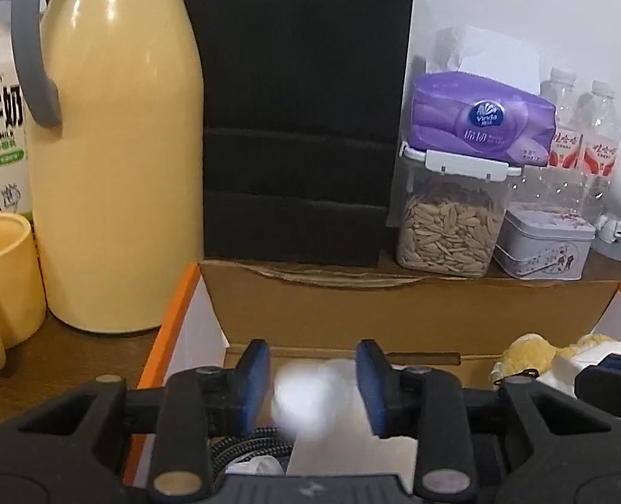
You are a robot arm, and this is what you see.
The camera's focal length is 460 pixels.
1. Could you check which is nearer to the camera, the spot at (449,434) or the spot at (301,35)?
spot at (449,434)
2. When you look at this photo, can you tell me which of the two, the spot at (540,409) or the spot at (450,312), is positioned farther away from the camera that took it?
spot at (450,312)
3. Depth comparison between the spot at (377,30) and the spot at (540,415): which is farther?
spot at (377,30)
